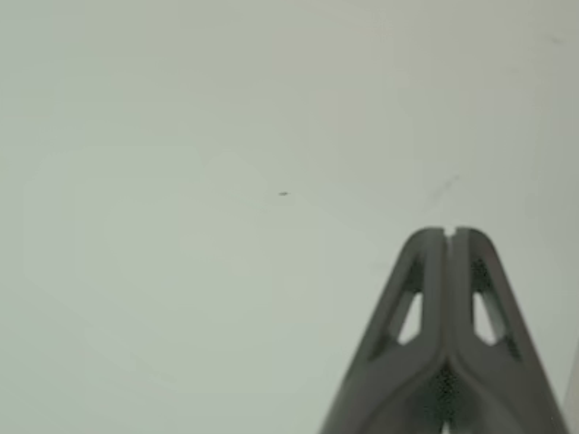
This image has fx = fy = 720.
Operator: Please verify whether the lens is less than 9 in from the point at (x=326, y=126). (Y/N)
Robot: N
Operator: How far is the point at (x=335, y=92) from me, looking through this camera?
Robot: 18.0 in
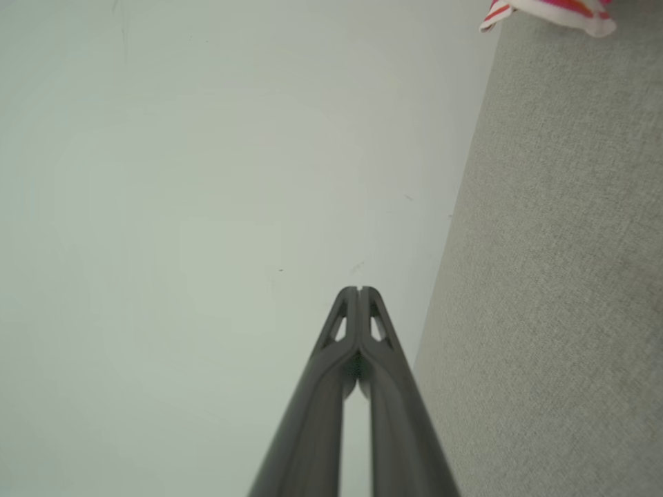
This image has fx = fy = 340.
Operator: Please verify whether the lens is less than 2.3 in from the point at (x=620, y=279). (Y/N)
Robot: N
Operator: How far is the point at (x=596, y=169) from me, looking through this camera?
Robot: 6.3 in
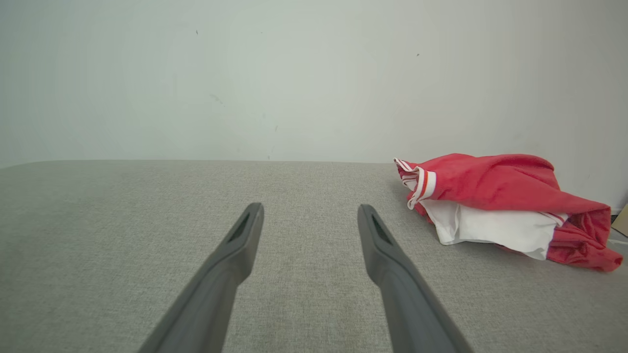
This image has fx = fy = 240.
Operator: Please verify whether the lens is less than 2 in from the point at (x=376, y=277). (Y/N)
Robot: N
Operator: How far is the point at (x=459, y=55) from me, looking through this camera?
Robot: 24.4 in
